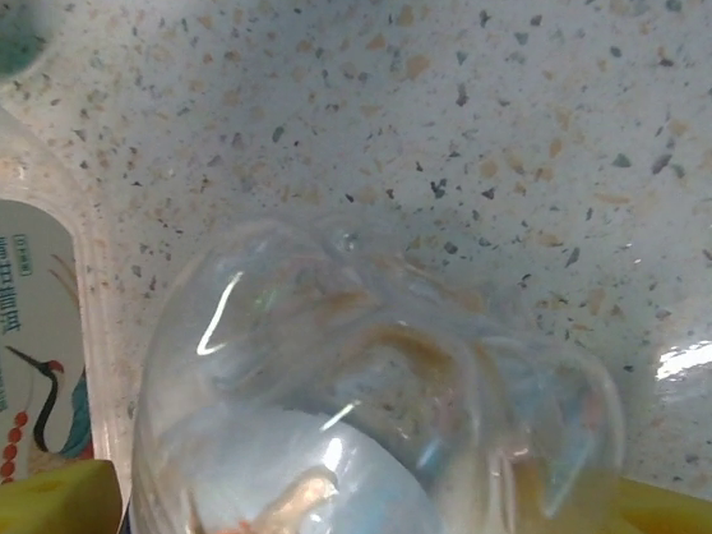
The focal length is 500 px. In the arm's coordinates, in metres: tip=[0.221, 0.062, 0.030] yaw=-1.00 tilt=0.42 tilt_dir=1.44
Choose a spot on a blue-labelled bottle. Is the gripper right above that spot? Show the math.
Blue-labelled bottle: at (380, 436)
Spot straight below the gripper: (313, 485)
Offset right in the picture ≈ 0.015 m
Offset up in the picture ≈ 0.018 m
Picture right, in the arm's axes = (cos(yaw), sin(yaw)) = (cos(-1.00), sin(-1.00)) = (0.540, -0.841)
Picture up, in the arm's axes = (-sin(yaw), cos(yaw)) = (0.841, 0.540)
Move = offset right × picture right + offset up × picture up = 0.015 × (0.540, -0.841) + 0.018 × (0.841, 0.540) = (0.023, -0.003) m
Target = tip + move = (0.221, 0.062) + (0.023, -0.003) = (0.244, 0.059) m
Distance to move = √(0.023² + (-0.003)²) = 0.023 m
Lined up (within 0.02 m)? 0.023 ≥ 0.02, so no
